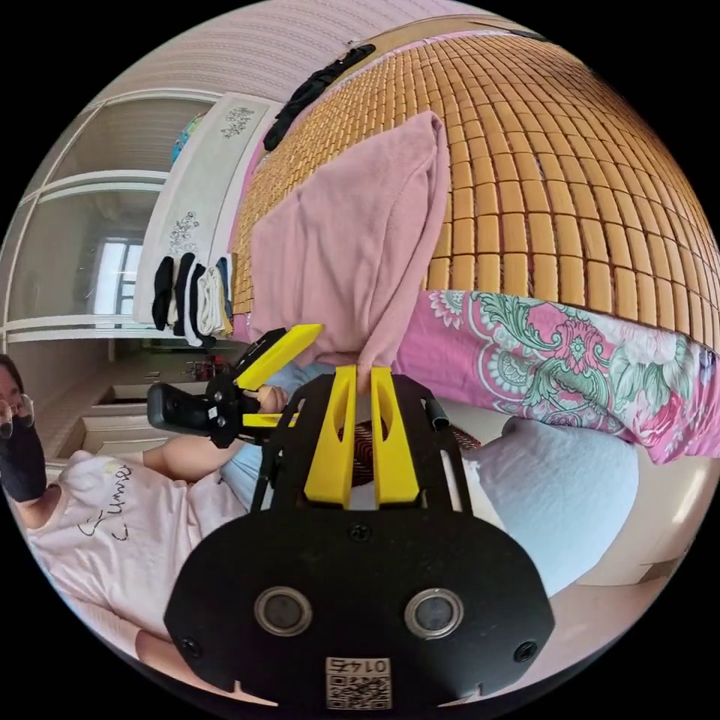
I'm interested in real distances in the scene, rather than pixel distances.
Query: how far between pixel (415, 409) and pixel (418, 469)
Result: around 28 millimeters
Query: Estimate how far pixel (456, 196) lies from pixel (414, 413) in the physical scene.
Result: around 203 millimeters
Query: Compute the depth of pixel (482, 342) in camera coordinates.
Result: around 156 millimeters
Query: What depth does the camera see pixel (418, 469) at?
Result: around 65 millimeters
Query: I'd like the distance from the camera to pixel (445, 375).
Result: around 190 millimeters
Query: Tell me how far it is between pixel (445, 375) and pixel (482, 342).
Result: around 49 millimeters
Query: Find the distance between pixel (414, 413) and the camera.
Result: around 86 millimeters
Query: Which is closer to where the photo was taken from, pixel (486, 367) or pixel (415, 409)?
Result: pixel (415, 409)
